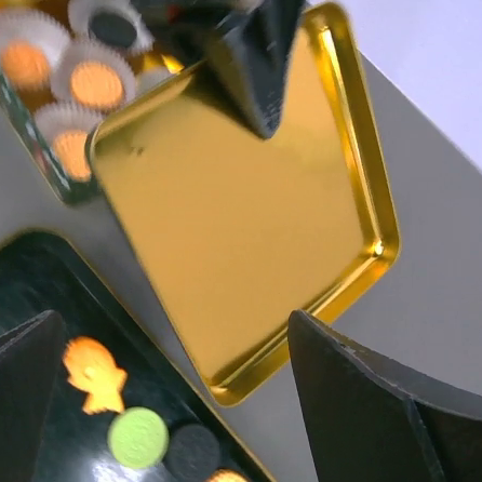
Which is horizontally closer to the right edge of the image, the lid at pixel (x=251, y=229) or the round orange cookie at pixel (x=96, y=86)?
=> the lid
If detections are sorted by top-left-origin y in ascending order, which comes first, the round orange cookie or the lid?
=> the round orange cookie
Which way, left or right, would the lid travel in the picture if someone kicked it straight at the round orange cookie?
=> left
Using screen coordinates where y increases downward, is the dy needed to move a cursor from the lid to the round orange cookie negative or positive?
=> negative
